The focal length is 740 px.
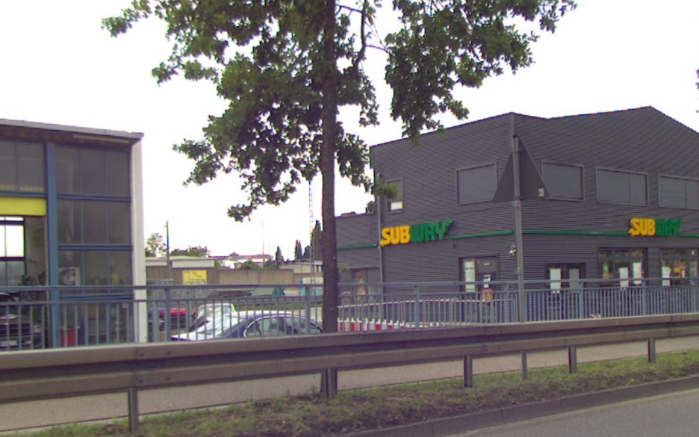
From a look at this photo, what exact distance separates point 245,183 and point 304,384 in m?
2.69

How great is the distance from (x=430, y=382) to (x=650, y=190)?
24.9 m

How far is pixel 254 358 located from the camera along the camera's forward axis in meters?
6.10

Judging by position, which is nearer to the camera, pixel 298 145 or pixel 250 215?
pixel 250 215

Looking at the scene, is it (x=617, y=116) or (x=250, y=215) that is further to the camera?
(x=617, y=116)

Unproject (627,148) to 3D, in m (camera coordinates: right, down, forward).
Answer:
(10.93, -2.63, 29.61)

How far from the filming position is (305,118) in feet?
29.1

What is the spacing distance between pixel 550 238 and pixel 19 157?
56.7ft

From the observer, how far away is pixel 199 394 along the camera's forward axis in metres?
8.21

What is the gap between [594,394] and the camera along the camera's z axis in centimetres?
831

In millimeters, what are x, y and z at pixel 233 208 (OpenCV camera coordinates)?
(-1249, -102, 7954)

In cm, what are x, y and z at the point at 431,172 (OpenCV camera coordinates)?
(308, -164, 2840)

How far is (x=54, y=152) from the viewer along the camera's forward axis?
65.4 feet

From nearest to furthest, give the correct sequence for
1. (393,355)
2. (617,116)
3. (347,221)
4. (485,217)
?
(393,355), (485,217), (617,116), (347,221)

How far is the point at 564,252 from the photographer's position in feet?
87.6

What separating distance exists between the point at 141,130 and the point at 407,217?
38.4 feet

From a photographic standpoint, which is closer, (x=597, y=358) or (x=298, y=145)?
(x=298, y=145)

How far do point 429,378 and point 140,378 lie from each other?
4.51 meters

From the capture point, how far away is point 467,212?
26953mm

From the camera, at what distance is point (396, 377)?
9.57 metres

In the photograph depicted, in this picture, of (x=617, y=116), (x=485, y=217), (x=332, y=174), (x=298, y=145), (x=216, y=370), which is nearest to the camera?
(x=216, y=370)

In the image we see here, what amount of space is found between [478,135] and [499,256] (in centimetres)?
422

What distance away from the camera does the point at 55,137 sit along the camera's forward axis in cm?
2000
